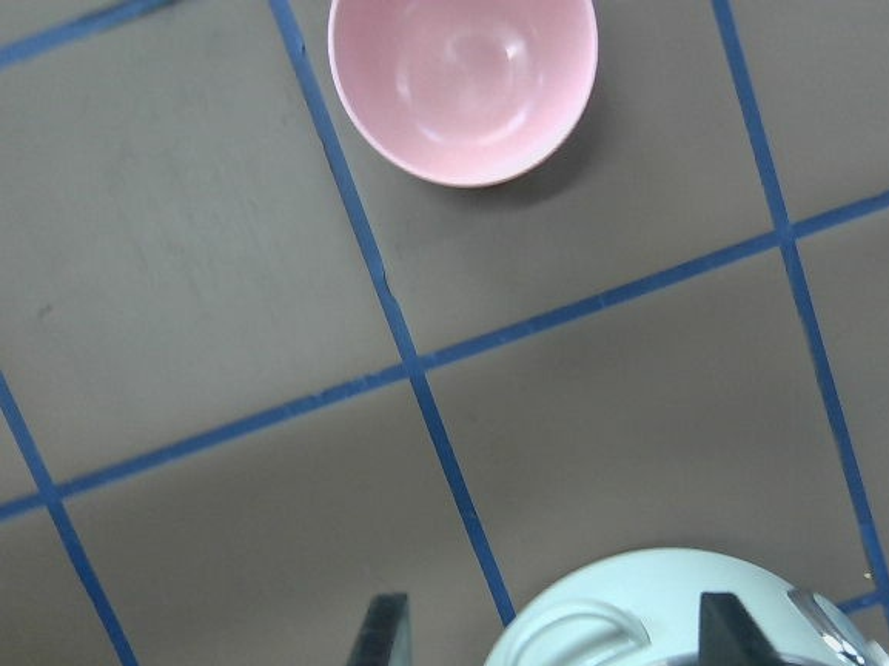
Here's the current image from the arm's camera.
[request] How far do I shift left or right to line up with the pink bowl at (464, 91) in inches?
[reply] Left 1.2 inches
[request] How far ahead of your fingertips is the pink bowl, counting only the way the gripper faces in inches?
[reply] Around 10.5 inches
